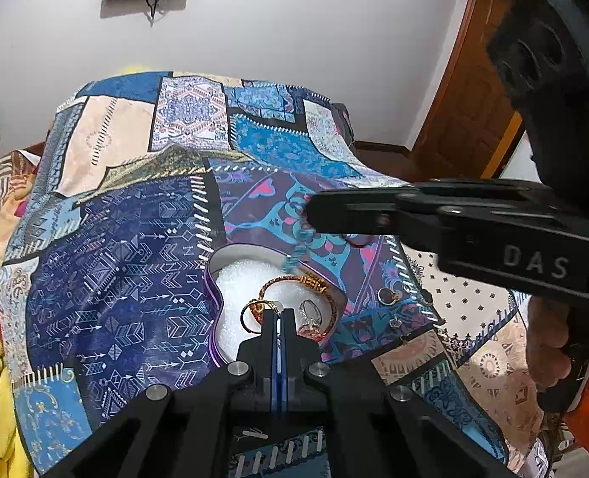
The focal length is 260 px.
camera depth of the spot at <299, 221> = 0.25 m
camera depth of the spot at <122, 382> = 0.12 m
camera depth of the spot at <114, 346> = 0.14 m
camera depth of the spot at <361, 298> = 0.23 m
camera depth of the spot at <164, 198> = 0.22 m
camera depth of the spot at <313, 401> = 0.07 m
